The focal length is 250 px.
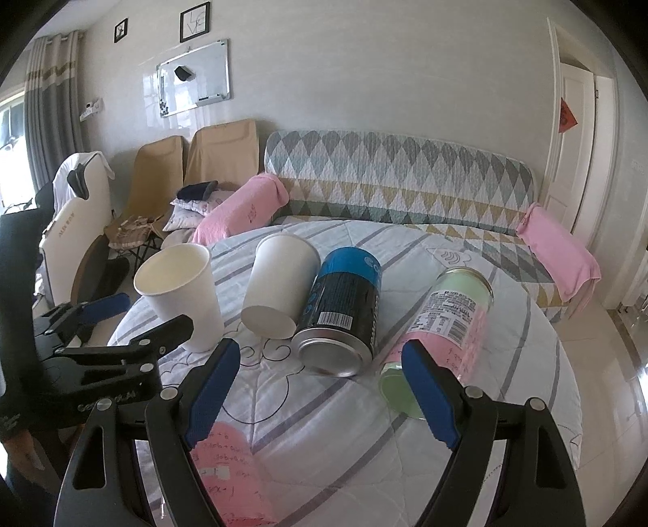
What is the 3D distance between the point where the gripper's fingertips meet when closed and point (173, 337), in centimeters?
9.3

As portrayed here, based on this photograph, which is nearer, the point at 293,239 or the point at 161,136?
the point at 293,239

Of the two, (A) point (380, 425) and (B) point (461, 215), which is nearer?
(A) point (380, 425)

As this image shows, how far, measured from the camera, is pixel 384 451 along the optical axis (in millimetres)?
146

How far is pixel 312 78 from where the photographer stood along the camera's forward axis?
1.049m

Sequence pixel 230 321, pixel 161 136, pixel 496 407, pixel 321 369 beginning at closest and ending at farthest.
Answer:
pixel 496 407, pixel 321 369, pixel 230 321, pixel 161 136

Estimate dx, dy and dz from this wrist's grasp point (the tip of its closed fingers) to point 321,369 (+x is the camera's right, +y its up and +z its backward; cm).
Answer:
(0.1, -3.8, -6.7)

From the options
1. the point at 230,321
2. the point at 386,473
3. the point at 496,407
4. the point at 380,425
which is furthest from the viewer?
the point at 230,321

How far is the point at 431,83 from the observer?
0.951m

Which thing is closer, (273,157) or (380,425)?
(380,425)

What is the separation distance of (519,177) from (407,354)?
1.562m

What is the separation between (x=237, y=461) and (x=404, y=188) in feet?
4.220

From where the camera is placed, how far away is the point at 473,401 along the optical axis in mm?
66

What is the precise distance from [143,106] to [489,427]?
2.194 m

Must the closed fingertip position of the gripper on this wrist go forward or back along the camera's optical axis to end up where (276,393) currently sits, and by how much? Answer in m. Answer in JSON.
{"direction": "forward", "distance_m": 0.058}

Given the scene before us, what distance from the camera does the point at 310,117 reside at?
3.945ft

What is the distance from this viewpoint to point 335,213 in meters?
1.277

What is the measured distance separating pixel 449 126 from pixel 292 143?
89.8cm

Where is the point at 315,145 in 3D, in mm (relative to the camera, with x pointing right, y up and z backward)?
(-23, 689, -1168)

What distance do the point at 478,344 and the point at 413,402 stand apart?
6.6 cm

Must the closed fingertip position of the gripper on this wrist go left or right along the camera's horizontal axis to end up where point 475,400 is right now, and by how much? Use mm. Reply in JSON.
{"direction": "right", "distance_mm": 53}

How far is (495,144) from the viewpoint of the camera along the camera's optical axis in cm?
106.6

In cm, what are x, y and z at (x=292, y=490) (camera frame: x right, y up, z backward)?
(-1.9, -14.4, -12.3)

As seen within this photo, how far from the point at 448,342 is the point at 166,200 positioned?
6.075 feet

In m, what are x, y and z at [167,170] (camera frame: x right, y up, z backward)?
(-1.049, 0.741, -1.377)

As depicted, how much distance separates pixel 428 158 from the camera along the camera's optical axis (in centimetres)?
109.7

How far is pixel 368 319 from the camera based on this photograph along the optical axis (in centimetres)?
18.9
